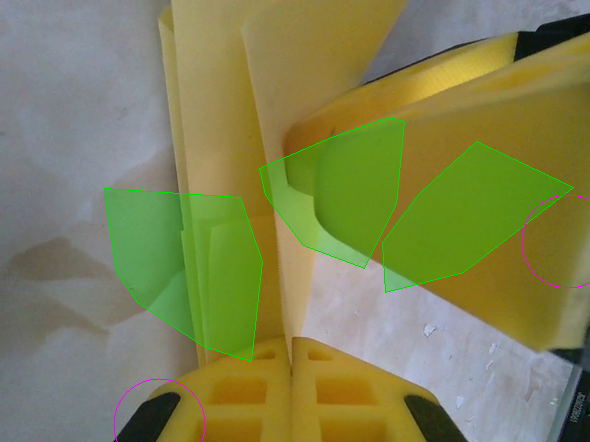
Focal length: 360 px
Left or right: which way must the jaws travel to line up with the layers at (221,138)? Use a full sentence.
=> From the hand's current position, the layers at (221,138) is to the left.
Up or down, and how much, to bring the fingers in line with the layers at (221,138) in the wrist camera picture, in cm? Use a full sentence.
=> Measured in the wrist cam image, the layers at (221,138)'s vertical distance from the end effector's aim line is 5.3 cm up.
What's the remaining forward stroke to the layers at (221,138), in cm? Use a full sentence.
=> Counting only the direction the gripper points, the layers at (221,138) is ahead of the jaw tips by 1.6 cm.
